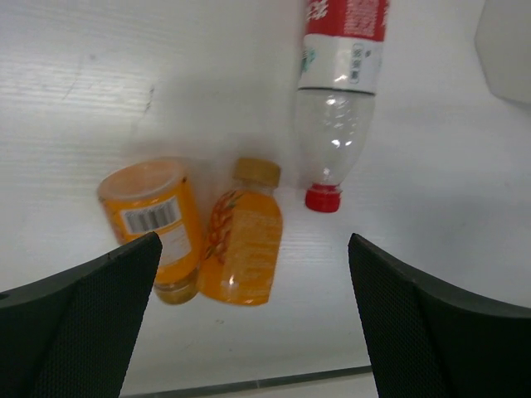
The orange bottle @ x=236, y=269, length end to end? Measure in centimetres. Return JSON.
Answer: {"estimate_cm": 11.4}
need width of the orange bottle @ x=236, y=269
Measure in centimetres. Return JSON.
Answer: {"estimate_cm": 5.8}
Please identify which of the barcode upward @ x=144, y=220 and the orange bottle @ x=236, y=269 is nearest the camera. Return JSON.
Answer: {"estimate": "barcode upward"}
